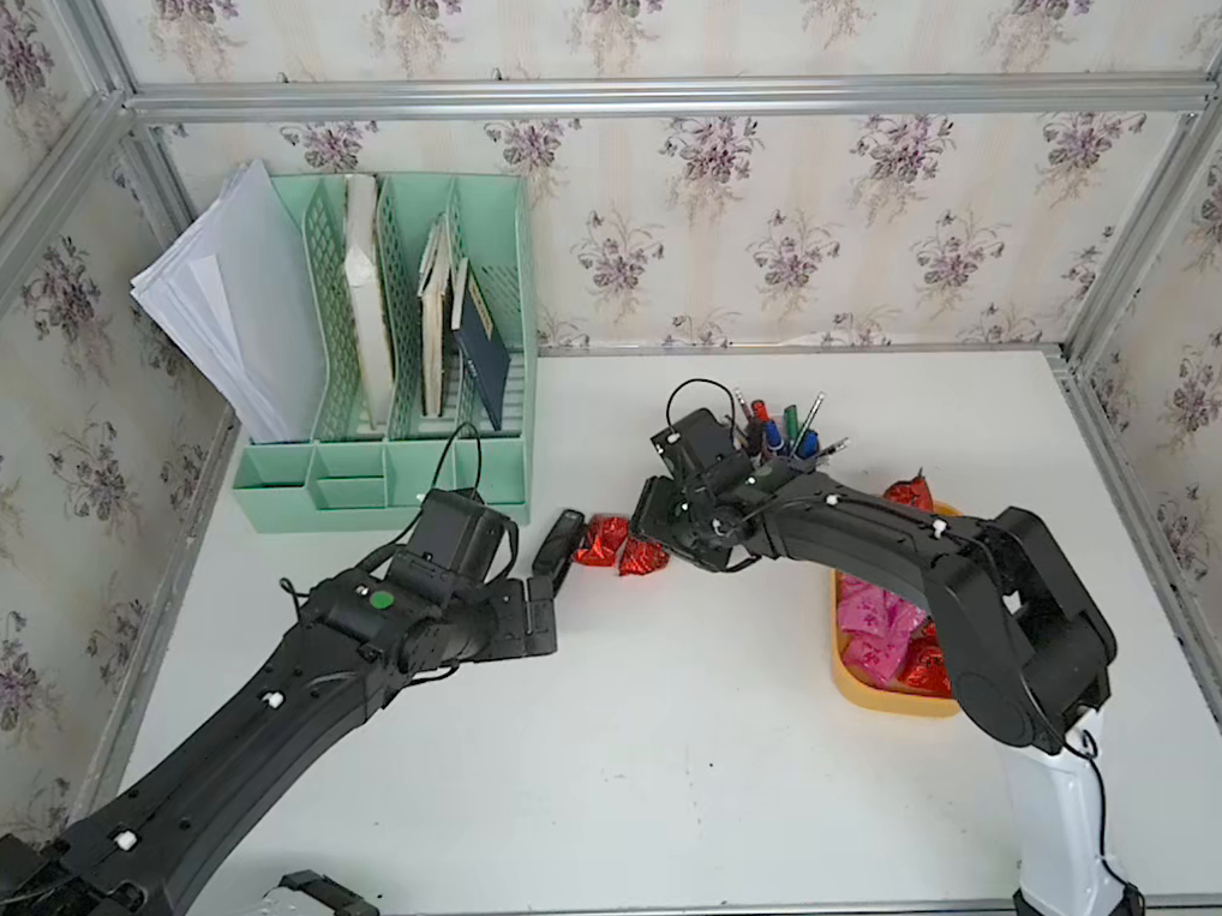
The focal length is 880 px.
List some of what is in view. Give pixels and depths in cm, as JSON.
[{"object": "dark blue book", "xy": [481, 346], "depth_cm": 111.5}, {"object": "green desk file organizer", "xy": [420, 298], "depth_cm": 99.9}, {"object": "tan worn-edge book", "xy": [432, 288], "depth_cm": 100.0}]
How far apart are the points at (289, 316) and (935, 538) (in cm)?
81.1
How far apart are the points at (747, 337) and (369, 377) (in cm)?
53.3
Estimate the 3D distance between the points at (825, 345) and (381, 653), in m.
0.894
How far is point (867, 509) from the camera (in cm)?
64.8
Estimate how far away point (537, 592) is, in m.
0.756
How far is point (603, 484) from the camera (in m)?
1.097
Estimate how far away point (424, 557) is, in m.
0.624
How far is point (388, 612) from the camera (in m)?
0.563
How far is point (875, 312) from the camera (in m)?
1.252
